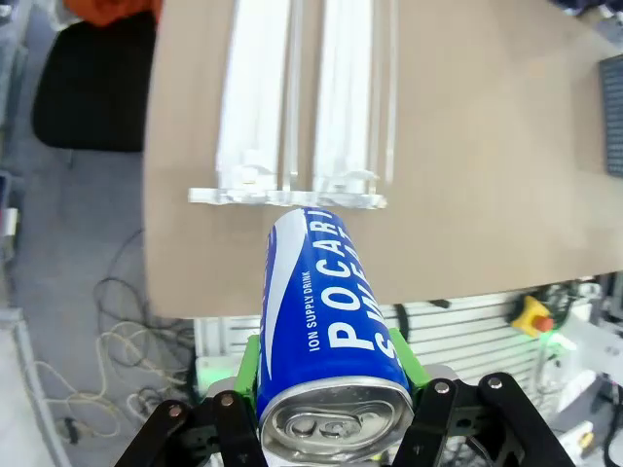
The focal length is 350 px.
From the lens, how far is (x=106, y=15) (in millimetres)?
677

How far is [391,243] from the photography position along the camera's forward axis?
0.482m

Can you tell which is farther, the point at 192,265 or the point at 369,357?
the point at 192,265

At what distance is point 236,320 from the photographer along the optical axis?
0.594m

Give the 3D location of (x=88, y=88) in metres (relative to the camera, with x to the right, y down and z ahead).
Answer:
(-0.616, -0.438, 0.728)

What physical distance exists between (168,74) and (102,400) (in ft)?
4.822

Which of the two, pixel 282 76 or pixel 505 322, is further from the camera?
pixel 505 322

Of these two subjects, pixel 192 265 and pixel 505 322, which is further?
pixel 505 322

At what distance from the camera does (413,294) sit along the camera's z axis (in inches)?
19.94

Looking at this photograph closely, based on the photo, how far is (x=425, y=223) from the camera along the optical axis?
1.609 feet

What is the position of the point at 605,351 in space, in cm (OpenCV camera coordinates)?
(71.3, 24.9, 63.8)

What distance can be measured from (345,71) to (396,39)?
4.05 inches

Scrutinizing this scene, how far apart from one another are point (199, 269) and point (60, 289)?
3.818 ft

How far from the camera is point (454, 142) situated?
480 mm

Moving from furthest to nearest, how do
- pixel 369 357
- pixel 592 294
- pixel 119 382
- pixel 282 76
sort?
1. pixel 119 382
2. pixel 592 294
3. pixel 282 76
4. pixel 369 357

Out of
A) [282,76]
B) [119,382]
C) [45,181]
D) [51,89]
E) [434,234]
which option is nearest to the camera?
[282,76]

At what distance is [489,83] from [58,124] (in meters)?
1.012

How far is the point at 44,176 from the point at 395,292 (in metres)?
1.372

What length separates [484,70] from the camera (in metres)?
0.473

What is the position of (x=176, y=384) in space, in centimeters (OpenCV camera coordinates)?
(-60.2, 56.7, 134.1)

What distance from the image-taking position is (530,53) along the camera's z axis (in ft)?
1.614

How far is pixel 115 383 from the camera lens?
1267mm

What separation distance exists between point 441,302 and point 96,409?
4.937ft
